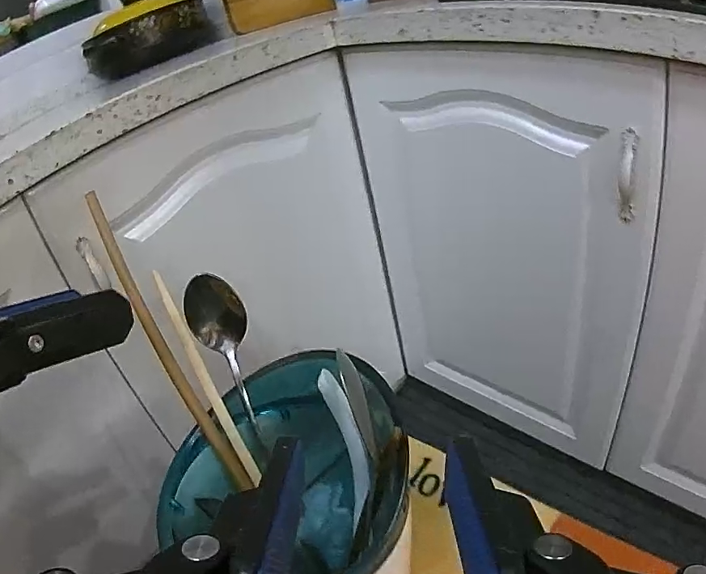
From the camera, how far is the yellow-lidded casserole at (144, 27)? -> 732 millimetres
Please tell me the depth of the metal spoon at (217, 310) as seen from the camera. -> 230 millimetres
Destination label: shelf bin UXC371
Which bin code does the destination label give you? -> Bin UXC371
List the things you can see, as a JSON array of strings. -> ["teal container", "wooden sticks", "metal spoon", "white cabinets", "cabinet handles", "speckled countertop", "dark pot with yellow top", "mat with lettering", "gripper fingers"]
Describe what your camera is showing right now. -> A teal container holding chopsticks, a metal spoon and other utensils stands in front of white kitchen cabinets under a speckled countertop, with black and blue gripper parts in view.
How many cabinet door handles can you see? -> I can see two cabinet door handles.
